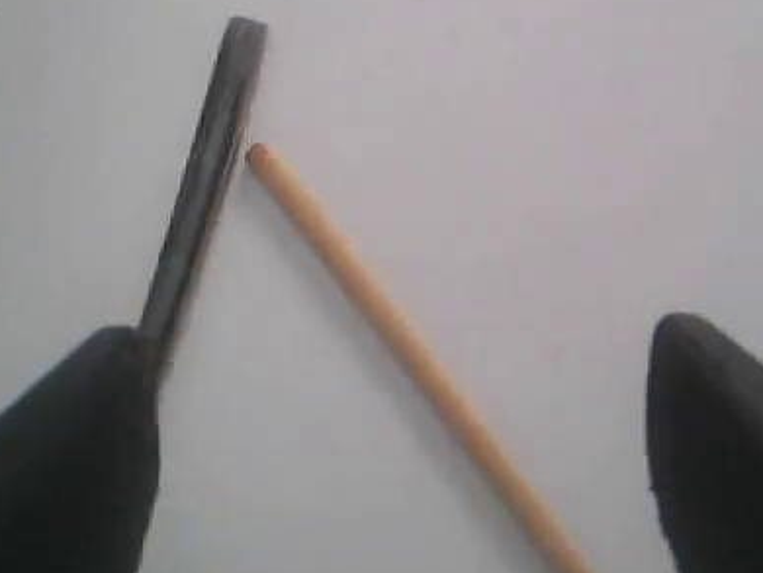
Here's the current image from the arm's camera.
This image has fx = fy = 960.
Query: Is the pointing axis of your fingers within 20 millimetres of the wooden chopstick seen at column 433, row 376? Write 1 for yes and 0 for no.
Result: 0
Query: How far away does the wooden chopstick seen at column 433, row 376 sit from the point where this was shot (mm)?
Result: 251
